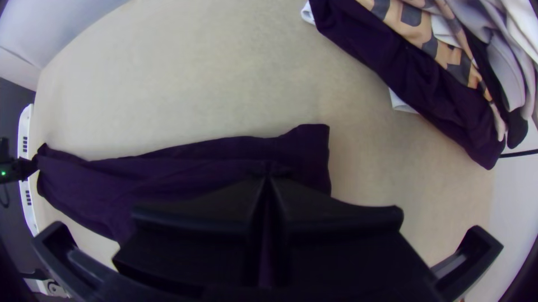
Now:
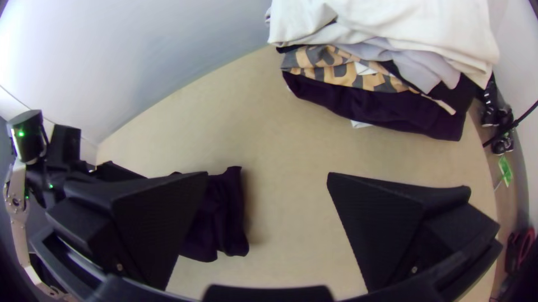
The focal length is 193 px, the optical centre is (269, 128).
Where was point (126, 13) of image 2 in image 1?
out of view
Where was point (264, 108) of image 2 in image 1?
[252, 33]
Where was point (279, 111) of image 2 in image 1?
[278, 44]
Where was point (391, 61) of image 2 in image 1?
[485, 45]
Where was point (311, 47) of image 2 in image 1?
out of view
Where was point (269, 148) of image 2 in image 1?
[249, 102]
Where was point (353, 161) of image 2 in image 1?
[382, 159]
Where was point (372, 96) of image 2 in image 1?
[441, 76]
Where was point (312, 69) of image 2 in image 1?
out of view
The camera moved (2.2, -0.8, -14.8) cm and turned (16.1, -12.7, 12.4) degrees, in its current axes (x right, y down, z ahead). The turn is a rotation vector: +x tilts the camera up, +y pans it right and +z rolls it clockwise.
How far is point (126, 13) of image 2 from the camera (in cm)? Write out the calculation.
In image 1: out of view, so can't triangulate
Depth by eye ≈ 34.4 cm
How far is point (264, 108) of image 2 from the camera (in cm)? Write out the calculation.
In image 1: (252, 33)
Lens distortion: too large to triangulate
Depth by eye ≈ 36.8 cm
